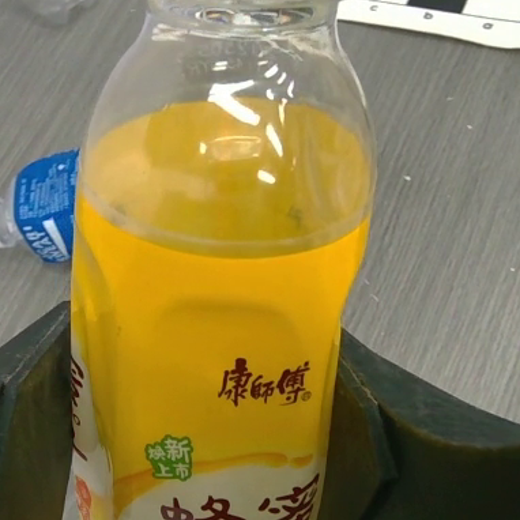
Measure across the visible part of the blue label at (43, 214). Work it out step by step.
Physical span ≈ 6.2 cm
Edge pixels: (41, 257), (47, 157)
Span in the image = sqrt((47 - 41)^2 + (257 - 157)^2) = 100 px
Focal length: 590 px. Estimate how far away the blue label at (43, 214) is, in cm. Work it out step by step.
Depth = focal length * physical span / span in the image = 590 * 6.2 / 100 = 36.6 cm
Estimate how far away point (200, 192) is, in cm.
7.4
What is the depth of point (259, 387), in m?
0.082
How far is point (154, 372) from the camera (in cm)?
8.4
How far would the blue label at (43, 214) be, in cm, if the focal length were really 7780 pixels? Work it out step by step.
Depth = focal length * physical span / span in the image = 7780 * 6.2 / 100 = 482.4 cm
